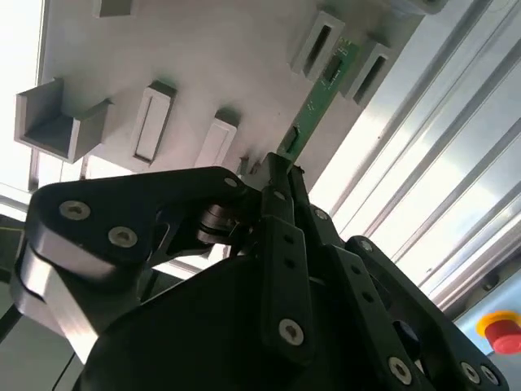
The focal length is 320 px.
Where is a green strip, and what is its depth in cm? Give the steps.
Pixel: (326, 87)
Edges: (286, 157), (351, 43)
Span in the image = √((351 - 286)² + (157 - 43)²) = 131 px
True span ≈ 6.3 cm
Distance = focal length × true span / span in the image = 320 × 6.3 / 131 = 15.4 cm
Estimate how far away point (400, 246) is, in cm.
28.8
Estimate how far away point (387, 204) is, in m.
0.266
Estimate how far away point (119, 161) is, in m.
0.249
